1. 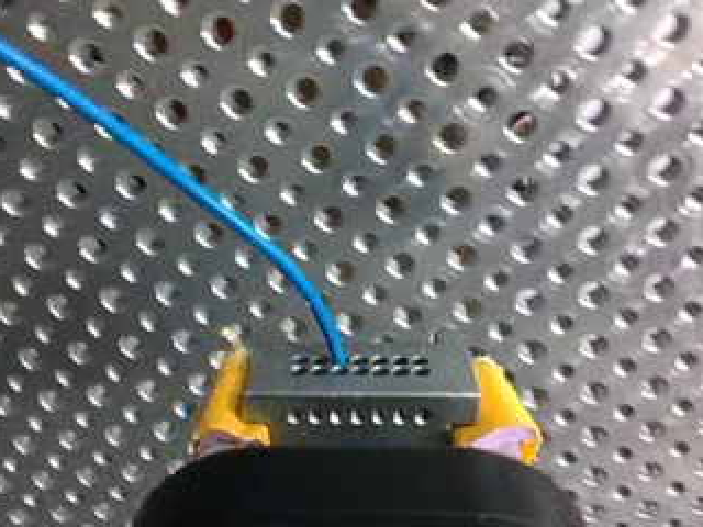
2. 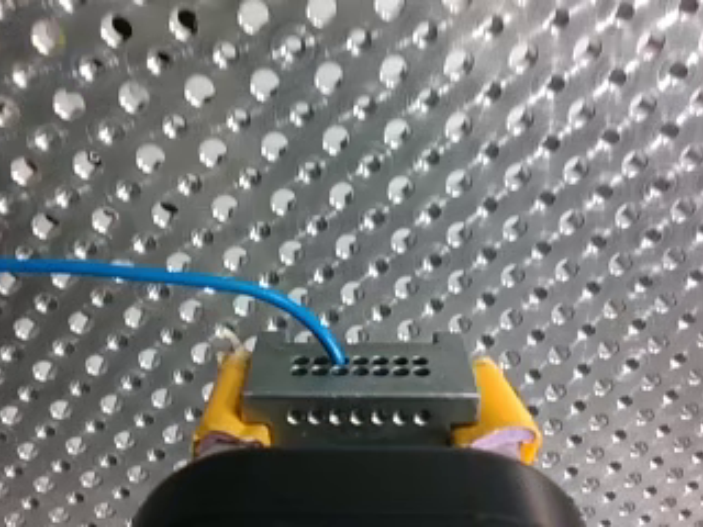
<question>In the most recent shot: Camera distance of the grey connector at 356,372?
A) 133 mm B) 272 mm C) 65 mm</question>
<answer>A</answer>
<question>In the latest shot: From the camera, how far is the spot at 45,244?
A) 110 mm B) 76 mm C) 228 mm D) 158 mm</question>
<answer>C</answer>
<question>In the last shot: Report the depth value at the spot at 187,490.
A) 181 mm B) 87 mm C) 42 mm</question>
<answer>B</answer>
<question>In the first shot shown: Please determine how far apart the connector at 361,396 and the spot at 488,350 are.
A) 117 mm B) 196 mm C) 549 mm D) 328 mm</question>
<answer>A</answer>
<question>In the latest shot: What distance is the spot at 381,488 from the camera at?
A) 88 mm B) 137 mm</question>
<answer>A</answer>
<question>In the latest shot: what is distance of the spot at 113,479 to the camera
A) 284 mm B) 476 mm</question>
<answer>A</answer>
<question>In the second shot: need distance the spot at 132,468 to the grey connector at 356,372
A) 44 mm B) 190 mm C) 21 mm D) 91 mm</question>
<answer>B</answer>
